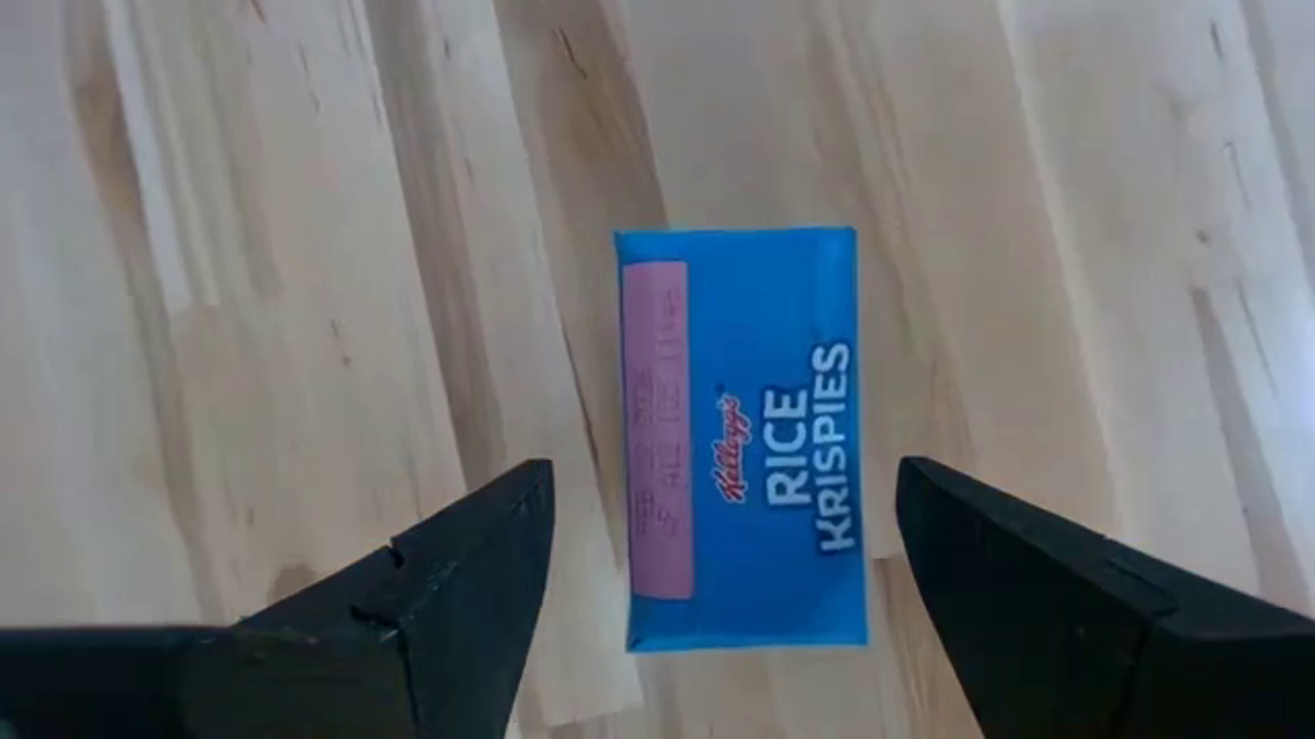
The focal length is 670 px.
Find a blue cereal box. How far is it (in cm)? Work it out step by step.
Pixel: (736, 296)
Edge pixels: (736, 232), (747, 644)
Size in pixels = sqrt((747 - 736)^2 + (644 - 232)^2) = 412 px
Actual size ≈ 6.7 cm
Depth = focal length * actual size / size in pixels = 670 * 6.7 / 412 = 10.9 cm
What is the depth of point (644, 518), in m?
0.110
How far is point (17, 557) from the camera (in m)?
0.224
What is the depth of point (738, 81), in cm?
23.8
